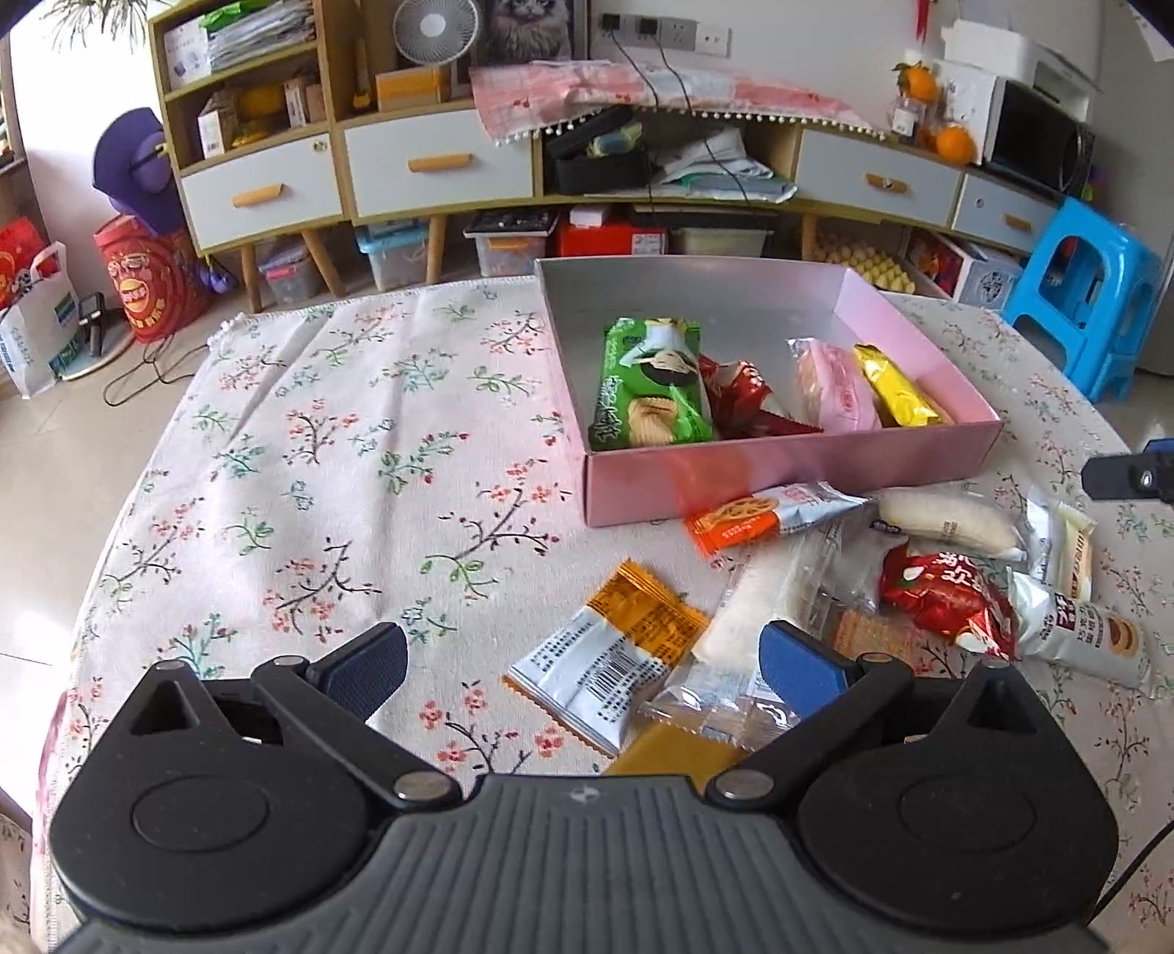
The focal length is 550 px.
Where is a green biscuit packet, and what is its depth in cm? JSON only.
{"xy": [650, 389], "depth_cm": 24.7}
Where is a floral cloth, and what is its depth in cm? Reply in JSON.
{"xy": [532, 97], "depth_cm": 80.3}
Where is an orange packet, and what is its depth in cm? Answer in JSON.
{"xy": [792, 508], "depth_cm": 20.4}
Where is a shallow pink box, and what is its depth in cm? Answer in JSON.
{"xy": [748, 306], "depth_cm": 38.5}
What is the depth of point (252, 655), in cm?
19.7
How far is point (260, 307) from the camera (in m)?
1.071
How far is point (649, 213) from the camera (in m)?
1.007
